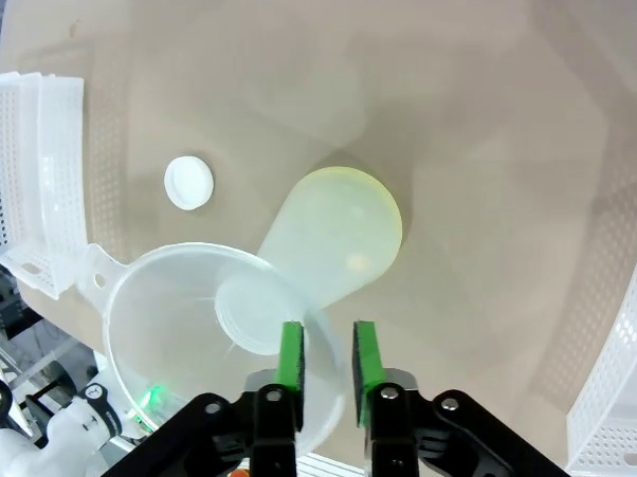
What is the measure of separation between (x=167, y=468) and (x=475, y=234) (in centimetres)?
28.0

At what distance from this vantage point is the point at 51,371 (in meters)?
2.552

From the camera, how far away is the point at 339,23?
0.280 meters

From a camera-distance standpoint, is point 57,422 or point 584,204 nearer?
point 584,204

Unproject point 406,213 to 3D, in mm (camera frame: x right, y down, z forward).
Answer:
(73, -21, 312)

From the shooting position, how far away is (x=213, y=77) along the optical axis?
0.331 metres

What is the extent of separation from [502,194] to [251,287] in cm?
20.9

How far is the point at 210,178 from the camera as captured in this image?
0.361 metres

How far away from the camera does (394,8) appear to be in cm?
26.2

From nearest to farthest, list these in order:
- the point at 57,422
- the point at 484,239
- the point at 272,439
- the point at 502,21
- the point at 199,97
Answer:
the point at 272,439, the point at 502,21, the point at 484,239, the point at 199,97, the point at 57,422

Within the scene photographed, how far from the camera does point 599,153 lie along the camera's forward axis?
24.0 cm

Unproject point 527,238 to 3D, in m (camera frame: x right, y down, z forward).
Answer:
(0.170, -0.001, 0.282)

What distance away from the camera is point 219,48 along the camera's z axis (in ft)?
1.048

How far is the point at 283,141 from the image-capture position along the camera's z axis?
1.077ft

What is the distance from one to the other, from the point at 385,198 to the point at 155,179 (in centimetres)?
24.8

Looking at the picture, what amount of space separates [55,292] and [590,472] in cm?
64.2

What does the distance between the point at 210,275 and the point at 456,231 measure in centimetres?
20.4

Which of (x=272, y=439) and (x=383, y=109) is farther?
(x=383, y=109)

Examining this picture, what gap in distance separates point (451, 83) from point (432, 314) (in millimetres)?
198

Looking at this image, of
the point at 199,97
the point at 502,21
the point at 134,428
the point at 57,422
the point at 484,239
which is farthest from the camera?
the point at 134,428

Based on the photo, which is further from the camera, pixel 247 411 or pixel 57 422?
pixel 57 422

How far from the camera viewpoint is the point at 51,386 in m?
2.427

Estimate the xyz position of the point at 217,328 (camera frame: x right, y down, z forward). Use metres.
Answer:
(-0.055, 0.049, 0.202)
